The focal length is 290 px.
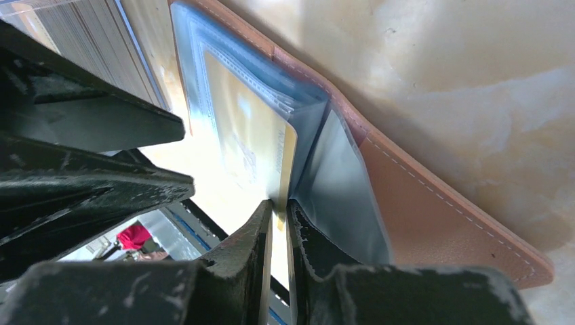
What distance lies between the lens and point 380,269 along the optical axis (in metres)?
0.03

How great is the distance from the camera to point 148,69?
19.2 cm

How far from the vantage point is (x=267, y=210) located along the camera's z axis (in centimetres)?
12.7

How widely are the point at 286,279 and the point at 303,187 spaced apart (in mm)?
153

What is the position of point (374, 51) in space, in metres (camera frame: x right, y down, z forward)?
(0.023, -0.030, 0.079)

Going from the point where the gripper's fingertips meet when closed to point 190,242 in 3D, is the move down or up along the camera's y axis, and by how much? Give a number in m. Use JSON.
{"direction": "down", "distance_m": 0.097}

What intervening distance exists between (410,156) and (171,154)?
23.9cm

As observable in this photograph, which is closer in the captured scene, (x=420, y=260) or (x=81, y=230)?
(x=420, y=260)

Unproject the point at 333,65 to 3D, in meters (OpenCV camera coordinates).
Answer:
(0.014, -0.031, 0.090)

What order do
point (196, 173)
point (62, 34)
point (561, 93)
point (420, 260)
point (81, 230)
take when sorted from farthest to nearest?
1. point (196, 173)
2. point (62, 34)
3. point (81, 230)
4. point (420, 260)
5. point (561, 93)

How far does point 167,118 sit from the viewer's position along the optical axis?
0.479 ft

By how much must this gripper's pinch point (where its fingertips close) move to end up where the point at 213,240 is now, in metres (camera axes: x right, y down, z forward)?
(-0.085, 0.070, 0.203)

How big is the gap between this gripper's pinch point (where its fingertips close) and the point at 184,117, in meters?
0.10

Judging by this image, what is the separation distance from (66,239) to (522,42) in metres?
0.16

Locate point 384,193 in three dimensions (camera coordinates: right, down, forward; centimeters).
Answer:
(3.2, 1.0, 9.6)

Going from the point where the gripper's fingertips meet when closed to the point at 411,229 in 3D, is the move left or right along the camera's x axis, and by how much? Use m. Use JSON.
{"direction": "right", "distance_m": 0.045}

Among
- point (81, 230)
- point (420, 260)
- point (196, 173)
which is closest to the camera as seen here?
point (420, 260)

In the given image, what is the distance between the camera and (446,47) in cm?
6.6

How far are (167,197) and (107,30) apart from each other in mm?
110

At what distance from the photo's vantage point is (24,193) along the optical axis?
0.318 feet

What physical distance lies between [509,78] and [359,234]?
6.8cm

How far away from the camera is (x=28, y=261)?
0.372 feet

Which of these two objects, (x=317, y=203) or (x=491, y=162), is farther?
(x=317, y=203)

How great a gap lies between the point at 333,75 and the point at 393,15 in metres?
0.03

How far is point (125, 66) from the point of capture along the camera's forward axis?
182 millimetres

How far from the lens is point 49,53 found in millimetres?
114
